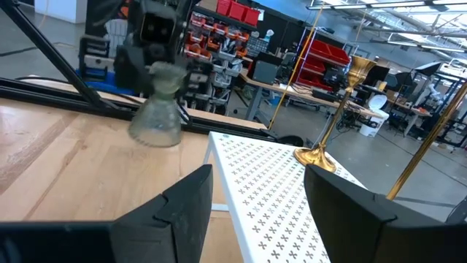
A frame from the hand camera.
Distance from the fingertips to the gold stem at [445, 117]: 202 mm.
